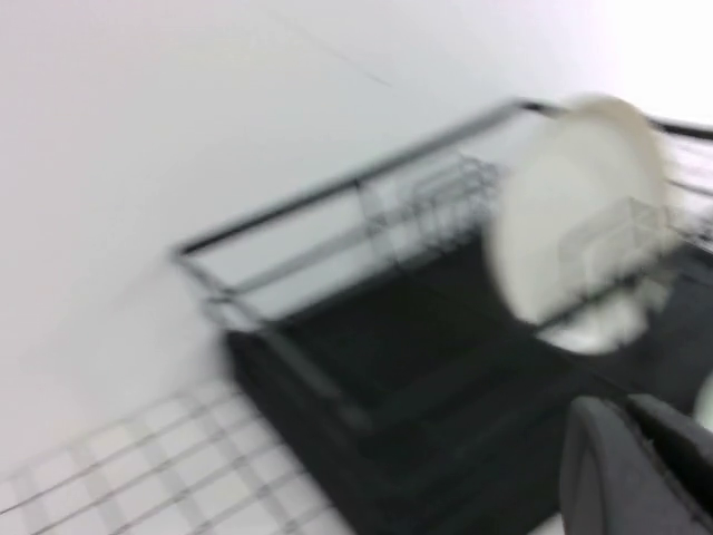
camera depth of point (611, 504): 8.3 centimeters
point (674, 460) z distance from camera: 9.4 centimeters
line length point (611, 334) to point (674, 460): 43.0 centimeters
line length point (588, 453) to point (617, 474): 1.3 centimeters
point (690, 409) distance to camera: 46.5 centimeters
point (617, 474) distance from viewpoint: 8.8 centimeters
